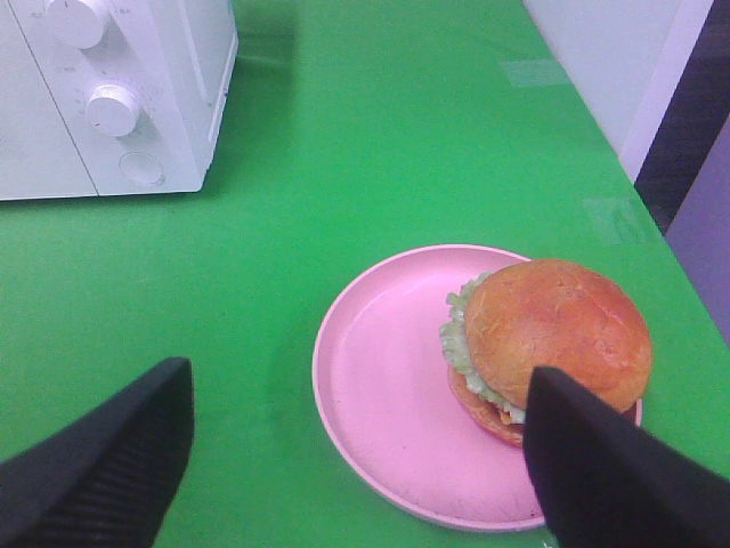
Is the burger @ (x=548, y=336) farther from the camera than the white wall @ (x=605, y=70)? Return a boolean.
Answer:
False
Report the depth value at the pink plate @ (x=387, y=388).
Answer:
394 mm.
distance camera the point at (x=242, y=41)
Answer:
730 mm.
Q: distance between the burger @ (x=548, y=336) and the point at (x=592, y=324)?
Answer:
27 mm.
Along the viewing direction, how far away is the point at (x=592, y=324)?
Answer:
316 mm.
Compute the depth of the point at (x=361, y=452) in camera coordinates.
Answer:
362 mm.
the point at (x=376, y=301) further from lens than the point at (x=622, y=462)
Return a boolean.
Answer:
True
